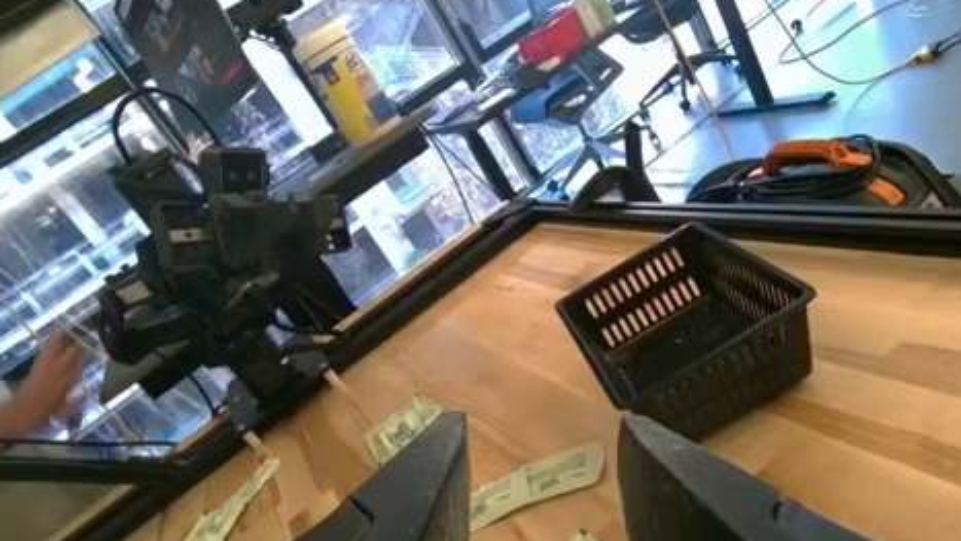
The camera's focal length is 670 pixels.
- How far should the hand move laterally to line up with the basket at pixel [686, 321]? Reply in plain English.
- 124 millimeters right, more or less.
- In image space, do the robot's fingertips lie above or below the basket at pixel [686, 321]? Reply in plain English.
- The robot's fingertips appear below the basket at pixel [686, 321] in the image.
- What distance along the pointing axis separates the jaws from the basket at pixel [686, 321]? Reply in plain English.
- It's 338 millimeters.
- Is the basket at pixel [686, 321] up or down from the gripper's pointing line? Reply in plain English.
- Move the gripper down.
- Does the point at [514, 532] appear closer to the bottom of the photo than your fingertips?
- Yes.
